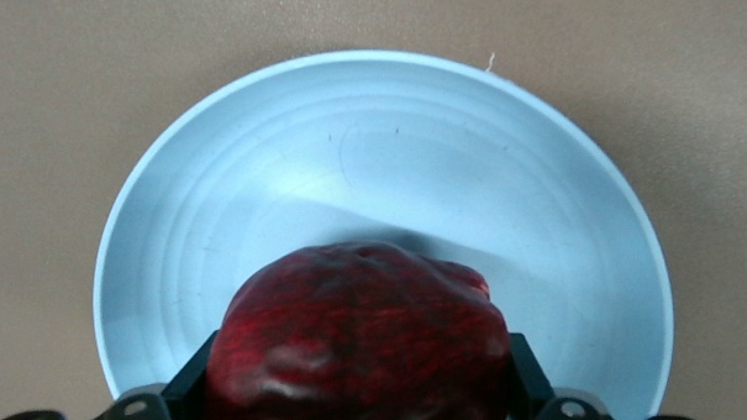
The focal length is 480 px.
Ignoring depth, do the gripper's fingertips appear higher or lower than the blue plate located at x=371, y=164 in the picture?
lower
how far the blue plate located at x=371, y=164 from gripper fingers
6.9 cm
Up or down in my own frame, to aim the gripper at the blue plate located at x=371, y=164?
up
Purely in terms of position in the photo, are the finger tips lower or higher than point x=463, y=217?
lower
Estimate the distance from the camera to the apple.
11.0 cm
